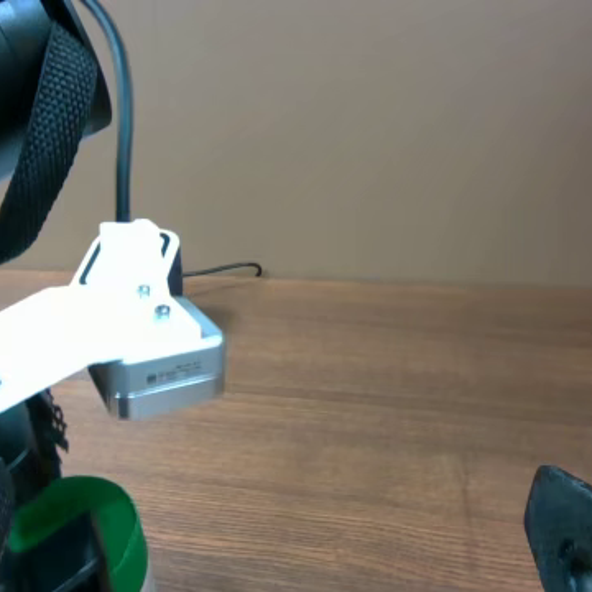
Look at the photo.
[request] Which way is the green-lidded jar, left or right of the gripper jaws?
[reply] left
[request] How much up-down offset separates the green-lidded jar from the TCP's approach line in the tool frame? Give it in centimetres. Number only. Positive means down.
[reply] 9.4
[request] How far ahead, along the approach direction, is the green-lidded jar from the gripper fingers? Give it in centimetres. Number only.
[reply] 9.1
